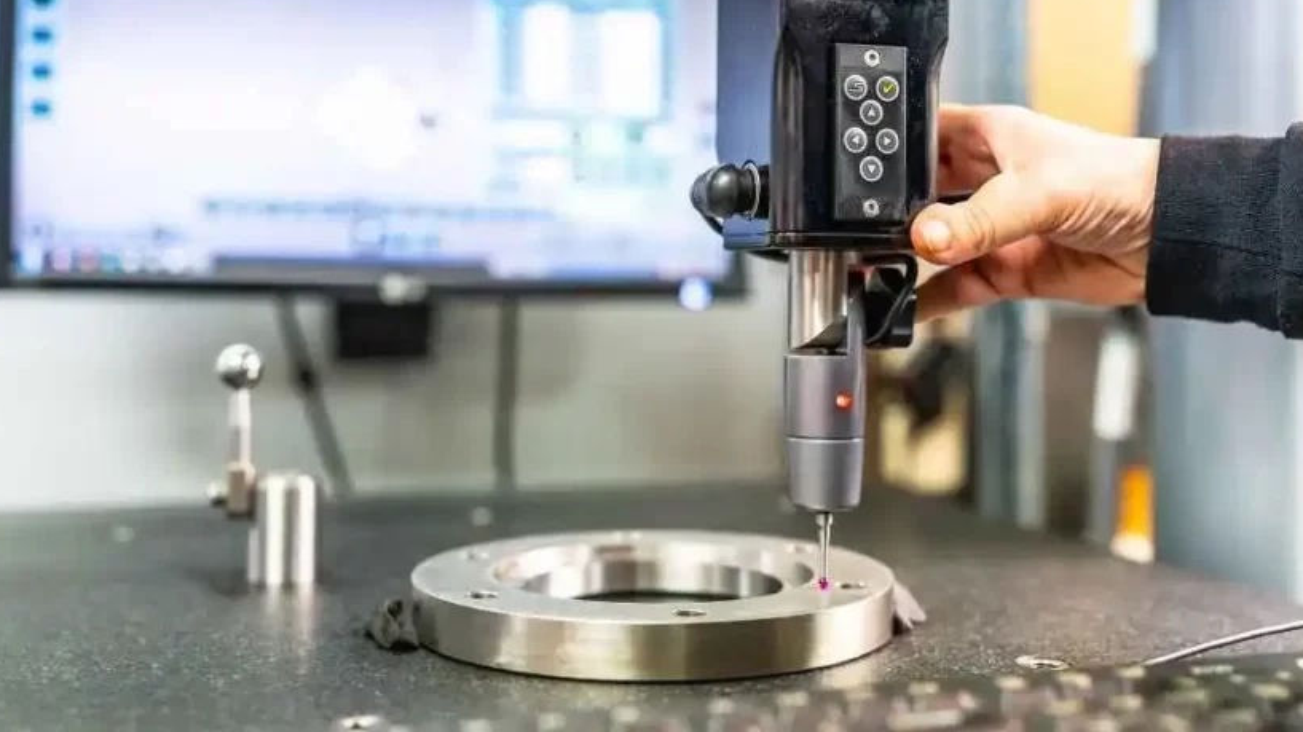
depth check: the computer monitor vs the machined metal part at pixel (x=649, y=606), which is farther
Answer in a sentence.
The computer monitor sits farther back.
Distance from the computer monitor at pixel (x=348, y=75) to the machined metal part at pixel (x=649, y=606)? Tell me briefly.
Straight line: 0.619 m.
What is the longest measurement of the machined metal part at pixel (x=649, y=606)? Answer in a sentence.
It's about 0.233 m long.
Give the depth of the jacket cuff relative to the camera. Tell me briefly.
Roughly 1.097 m.
